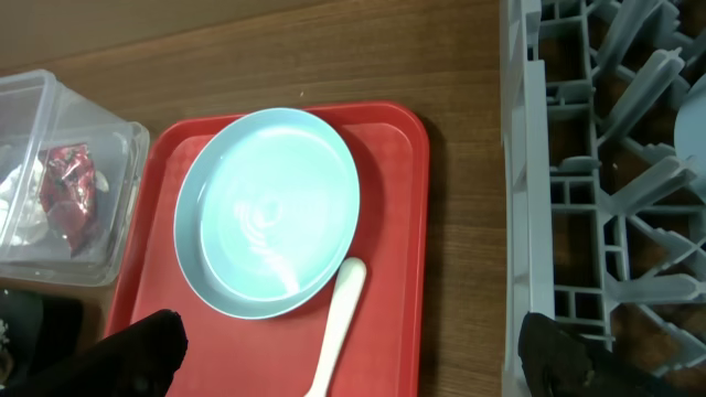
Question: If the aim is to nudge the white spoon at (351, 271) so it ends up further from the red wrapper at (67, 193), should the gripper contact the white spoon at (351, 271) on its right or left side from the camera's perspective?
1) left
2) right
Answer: 1

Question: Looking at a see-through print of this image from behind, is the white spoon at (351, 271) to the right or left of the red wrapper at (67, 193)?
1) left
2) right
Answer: 1

